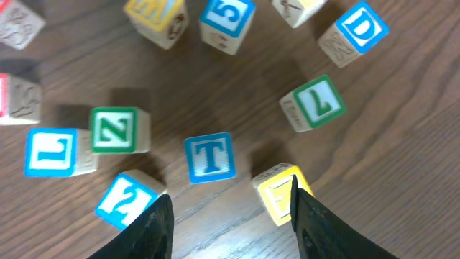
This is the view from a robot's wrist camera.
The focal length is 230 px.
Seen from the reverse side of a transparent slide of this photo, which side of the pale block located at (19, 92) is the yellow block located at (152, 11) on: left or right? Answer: left
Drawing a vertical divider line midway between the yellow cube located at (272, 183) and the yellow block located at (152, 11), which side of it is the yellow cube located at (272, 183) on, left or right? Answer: right
